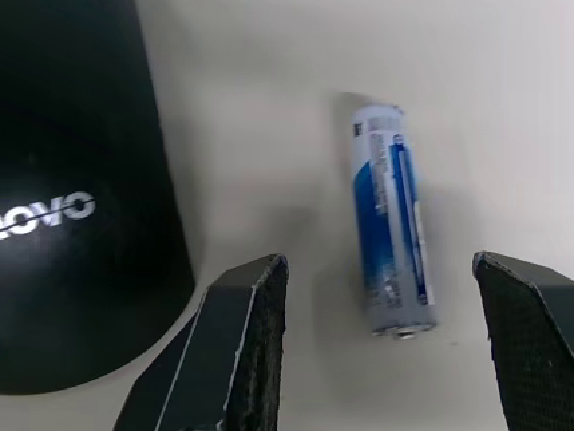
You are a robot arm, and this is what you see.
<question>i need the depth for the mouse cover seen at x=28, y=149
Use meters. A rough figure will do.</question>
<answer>approx. 0.09 m</answer>
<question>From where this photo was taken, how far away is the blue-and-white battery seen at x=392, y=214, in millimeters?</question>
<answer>approx. 115 mm</answer>
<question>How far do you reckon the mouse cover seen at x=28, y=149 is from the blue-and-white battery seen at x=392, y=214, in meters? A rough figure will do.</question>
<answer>approx. 0.07 m</answer>
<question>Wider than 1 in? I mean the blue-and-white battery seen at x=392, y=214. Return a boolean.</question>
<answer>false</answer>
